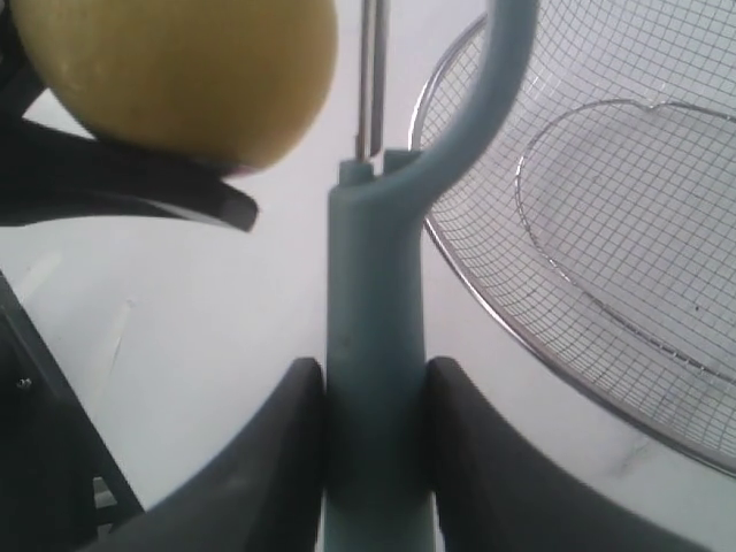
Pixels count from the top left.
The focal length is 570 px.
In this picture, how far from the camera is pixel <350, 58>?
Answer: About 42.4 centimeters.
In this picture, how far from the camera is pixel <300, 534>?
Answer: About 9.4 centimeters.
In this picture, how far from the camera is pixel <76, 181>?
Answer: About 10.8 centimeters.
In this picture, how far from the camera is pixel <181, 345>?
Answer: About 39.4 centimeters.
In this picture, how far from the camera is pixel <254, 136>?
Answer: About 11.2 centimeters.
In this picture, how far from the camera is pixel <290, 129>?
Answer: About 11.8 centimeters.
